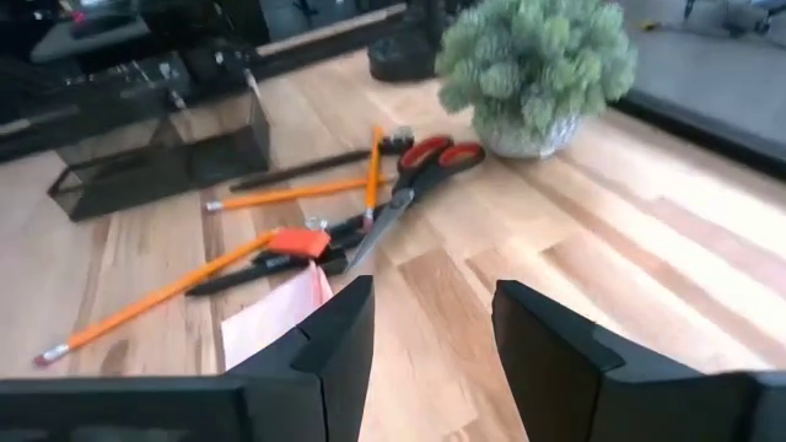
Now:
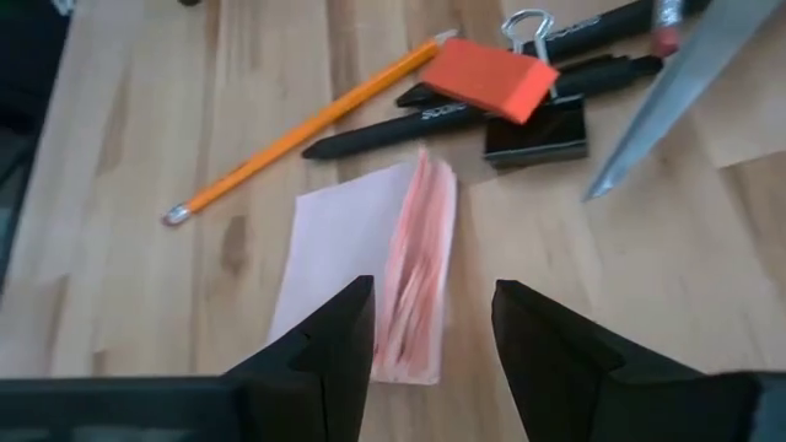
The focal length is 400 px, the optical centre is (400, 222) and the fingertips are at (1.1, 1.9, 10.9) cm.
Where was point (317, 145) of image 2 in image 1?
[197, 287]
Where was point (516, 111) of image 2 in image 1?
[314, 252]
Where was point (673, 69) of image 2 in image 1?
[376, 223]
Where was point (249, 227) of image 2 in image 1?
[130, 347]
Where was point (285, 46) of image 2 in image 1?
[169, 239]
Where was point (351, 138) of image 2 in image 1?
[223, 279]
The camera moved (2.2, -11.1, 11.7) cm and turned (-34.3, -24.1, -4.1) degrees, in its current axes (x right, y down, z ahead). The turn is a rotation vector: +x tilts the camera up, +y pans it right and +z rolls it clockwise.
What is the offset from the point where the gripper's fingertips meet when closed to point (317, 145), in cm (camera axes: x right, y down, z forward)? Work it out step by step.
In image 1: (197, 287)
Lens distortion: small
With the camera's turn undone = (197, 287) rotated by (34.3, 24.1, 4.1) degrees = (380, 29)
Parallax in y = 29 − 145 = -116 px
Pixels from centre = 29 − 222 = -193 px
Depth = (focal length × move down − pixels from centre × move ahead) ÷ parallax = (400 × (-11.1) − (-193) × 11.7) ÷ (-116) = (-4440 − (-2258.1)) ÷ (-116) = -2181.9 ÷ (-116) = 18.8 cm
Right of the camera = (x − centre x) × depth ÷ focal length = (317 − 400) × 18.8 ÷ 400 = -3.9 cm
Down from the camera = (y − centre y) × depth ÷ focal length = (145 − 222) × 18.8 ÷ 400 = -3.6 cm
From the fingertips = (right, down, depth) − fingertips = (-3.9, -3.6, 18.8) − (1.1, 1.9, 10.9) = (-5.0, -5.5, 7.9) cm
If I closed now, would that point be between the fingertips? no
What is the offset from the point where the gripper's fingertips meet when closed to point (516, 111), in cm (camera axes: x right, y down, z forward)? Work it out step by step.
In image 1: (314, 252)
Lens distortion: small
With the camera's turn undone = (314, 252) rotated by (34.3, 24.1, 4.1) degrees = (498, -14)
Parallax in y = -14 − 111 = -125 px
Pixels from centre = -14 − 222 = -236 px
Depth = (focal length × move down − pixels from centre × move ahead) ÷ parallax = (400 × (-11.1) − (-236) × 11.7) ÷ (-125) = (-4440 − (-2761.2)) ÷ (-125) = -1678.8 ÷ (-125) = 13.4 cm
Right of the camera = (x − centre x) × depth ÷ focal length = (516 − 400) × 13.4 ÷ 400 = 3.9 cm
Down from the camera = (y − centre y) × depth ÷ focal length = (111 − 222) × 13.4 ÷ 400 = -3.7 cm
From the fingertips = (right, down, depth) − fingertips = (3.9, -3.7, 13.4) − (1.1, 1.9, 10.9) = (2.8, -5.6, 2.5) cm
If I closed now, would that point be between the fingertips? no
